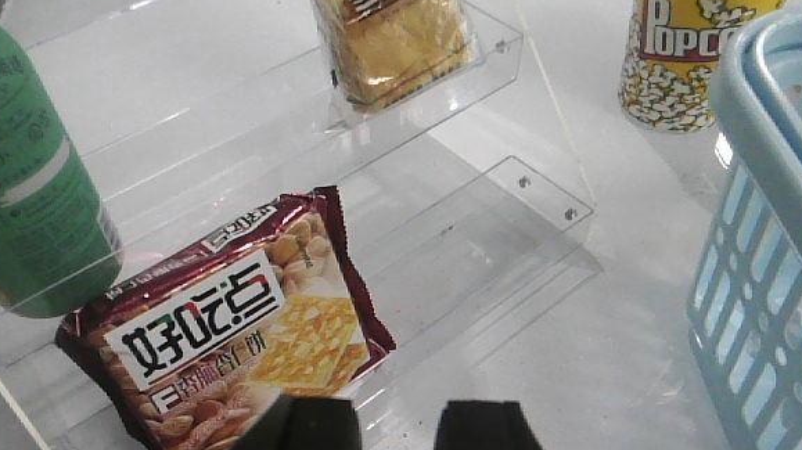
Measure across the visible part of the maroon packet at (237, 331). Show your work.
Physical span ~ 13.4 cm
Edges: (115, 405), (350, 264)
Span in the image = sqrt((350 - 115)**2 + (405 - 264)**2) = 274 px
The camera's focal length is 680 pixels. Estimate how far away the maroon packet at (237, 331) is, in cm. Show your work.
Distance = focal length * physical span / span in the image = 680 * 13.4 / 274 = 33.3 cm
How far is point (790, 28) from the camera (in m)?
0.32
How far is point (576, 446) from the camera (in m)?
0.39
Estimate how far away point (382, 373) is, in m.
0.42
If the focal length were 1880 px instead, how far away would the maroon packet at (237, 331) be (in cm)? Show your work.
Distance = focal length * physical span / span in the image = 1880 * 13.4 / 274 = 91.9 cm
